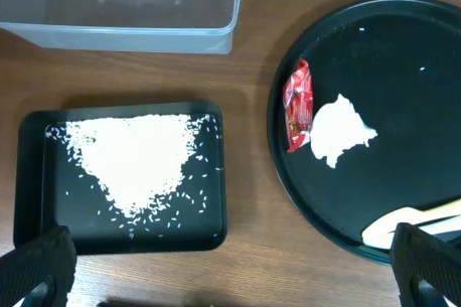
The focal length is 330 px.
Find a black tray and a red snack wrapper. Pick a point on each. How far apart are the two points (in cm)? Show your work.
Black tray: at (56, 199), depth ~ 44.3 cm
Red snack wrapper: at (298, 89), depth ~ 42.2 cm
Gap in the image plane ~ 35.7 cm
Depth gap = 44.3 - 42.2 = 2.1 cm
Total distance = sqrt(gap in the image plane**2 + depth gap**2) = sqrt(35.7**2 + 2.1**2) = 35.8 cm
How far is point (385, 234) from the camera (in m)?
0.417
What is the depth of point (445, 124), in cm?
44.0
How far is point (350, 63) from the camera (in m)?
0.459
